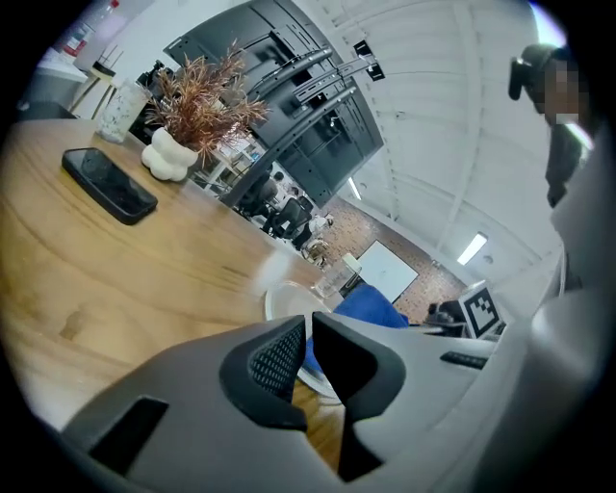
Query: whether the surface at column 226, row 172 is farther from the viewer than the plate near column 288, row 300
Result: yes
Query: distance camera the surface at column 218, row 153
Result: around 154 centimeters
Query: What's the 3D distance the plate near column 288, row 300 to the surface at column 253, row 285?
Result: around 7 centimeters
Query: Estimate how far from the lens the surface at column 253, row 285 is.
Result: around 23 centimeters
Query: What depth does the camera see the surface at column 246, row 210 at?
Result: around 225 centimeters
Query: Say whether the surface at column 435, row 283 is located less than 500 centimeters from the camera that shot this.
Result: yes
